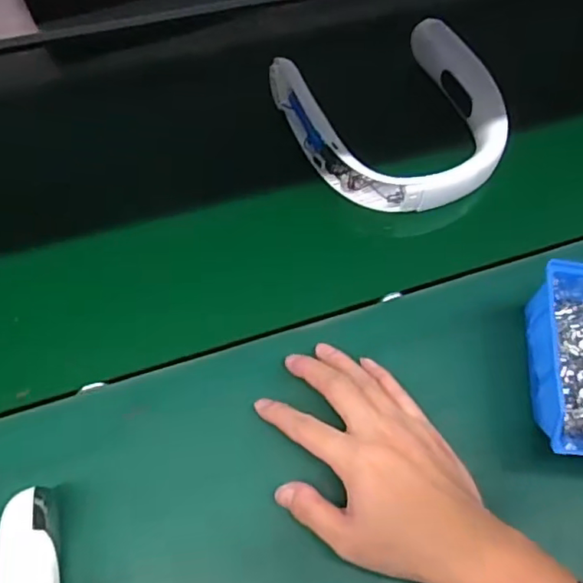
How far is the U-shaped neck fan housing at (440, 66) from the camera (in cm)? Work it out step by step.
Edge pixels: (299, 147), (502, 96)
Real size ≈ 20.2 cm
Size in the image = √((502 − 299)² + (147 − 96)²) = 209 px
Focal length ≈ 580 px
Distance = focal length × real size / size in the image = 580 × 20.2 / 209 = 56.1 cm
